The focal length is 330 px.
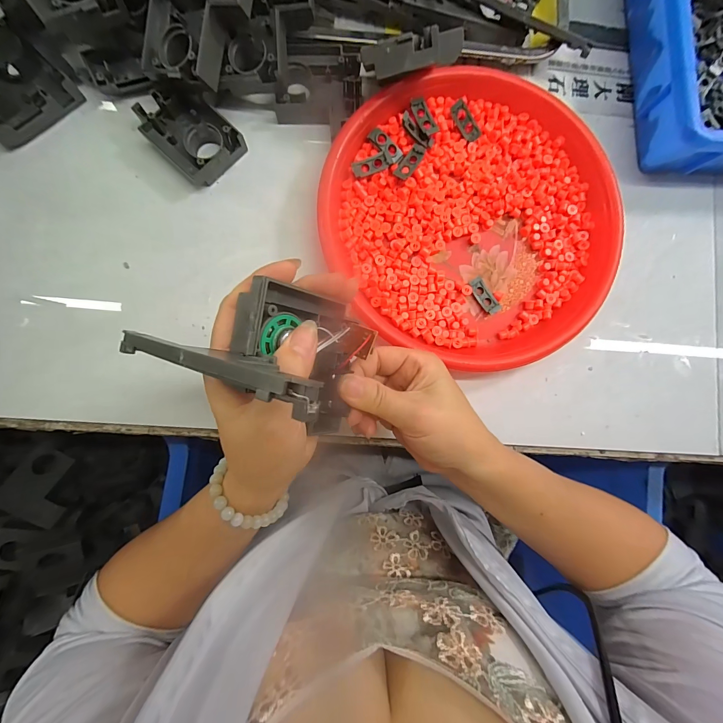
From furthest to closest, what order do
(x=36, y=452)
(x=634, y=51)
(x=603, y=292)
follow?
1. (x=36, y=452)
2. (x=634, y=51)
3. (x=603, y=292)

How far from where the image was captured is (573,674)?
0.574 feet

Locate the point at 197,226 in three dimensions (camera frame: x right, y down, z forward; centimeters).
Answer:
(-14.3, -11.9, 29.2)

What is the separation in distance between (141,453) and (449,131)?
50.0cm

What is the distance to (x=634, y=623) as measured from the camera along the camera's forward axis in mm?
224

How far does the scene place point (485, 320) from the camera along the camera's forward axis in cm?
29.8

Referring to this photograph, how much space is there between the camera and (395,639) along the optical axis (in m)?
0.189

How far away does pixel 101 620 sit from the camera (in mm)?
237

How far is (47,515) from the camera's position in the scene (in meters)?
0.395

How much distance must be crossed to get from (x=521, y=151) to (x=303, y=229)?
210 millimetres

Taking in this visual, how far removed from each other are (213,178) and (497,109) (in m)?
0.261

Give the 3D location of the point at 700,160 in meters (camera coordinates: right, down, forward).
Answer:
(0.308, -0.183, 0.293)

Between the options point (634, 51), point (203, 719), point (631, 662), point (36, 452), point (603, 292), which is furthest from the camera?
point (36, 452)

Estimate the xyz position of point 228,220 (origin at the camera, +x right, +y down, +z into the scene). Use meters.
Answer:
(-0.116, -0.125, 0.293)

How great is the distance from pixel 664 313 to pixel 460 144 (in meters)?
0.250

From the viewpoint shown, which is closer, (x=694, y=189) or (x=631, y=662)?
(x=631, y=662)

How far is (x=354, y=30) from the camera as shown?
31.1 cm

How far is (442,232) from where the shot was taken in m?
0.291

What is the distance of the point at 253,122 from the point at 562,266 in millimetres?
307

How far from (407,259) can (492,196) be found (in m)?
0.095

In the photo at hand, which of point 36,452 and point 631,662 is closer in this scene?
point 631,662

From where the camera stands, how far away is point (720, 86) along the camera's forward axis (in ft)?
1.049
